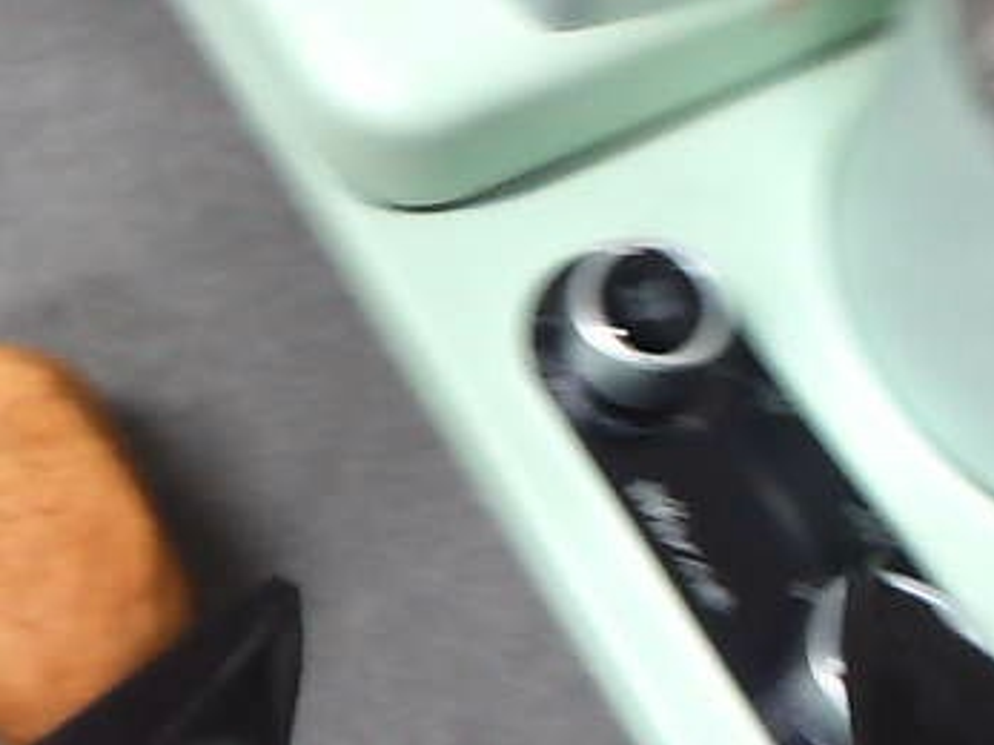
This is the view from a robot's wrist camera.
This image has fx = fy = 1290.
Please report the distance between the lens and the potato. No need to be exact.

The camera is 26 centimeters from the potato.

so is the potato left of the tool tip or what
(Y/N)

Y.

